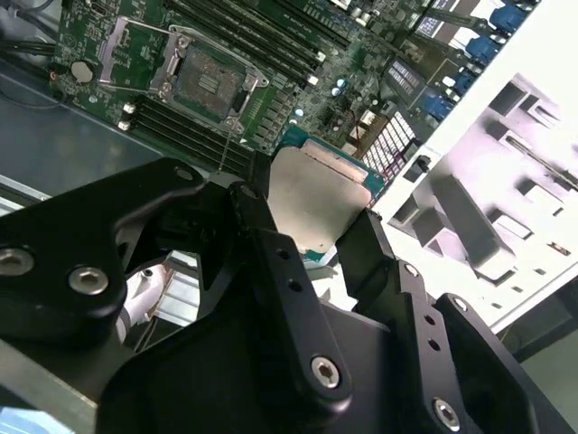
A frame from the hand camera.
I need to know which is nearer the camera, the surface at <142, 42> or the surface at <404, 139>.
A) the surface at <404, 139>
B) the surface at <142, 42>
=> A
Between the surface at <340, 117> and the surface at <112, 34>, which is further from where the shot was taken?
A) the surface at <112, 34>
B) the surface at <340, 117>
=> B
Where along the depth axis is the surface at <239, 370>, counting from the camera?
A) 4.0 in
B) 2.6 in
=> B
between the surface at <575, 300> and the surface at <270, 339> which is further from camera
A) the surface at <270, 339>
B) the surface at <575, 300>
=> B
